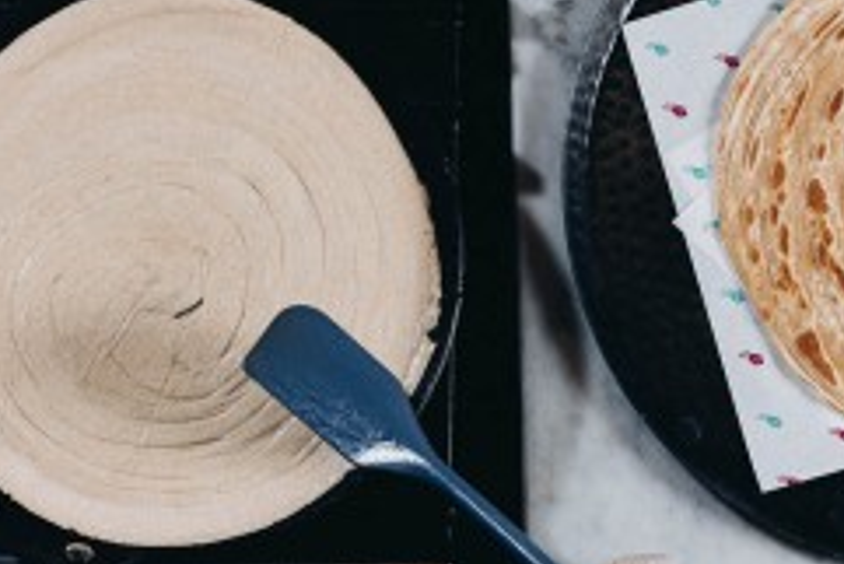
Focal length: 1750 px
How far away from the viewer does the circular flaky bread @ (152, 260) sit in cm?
approx. 74.9 centimeters
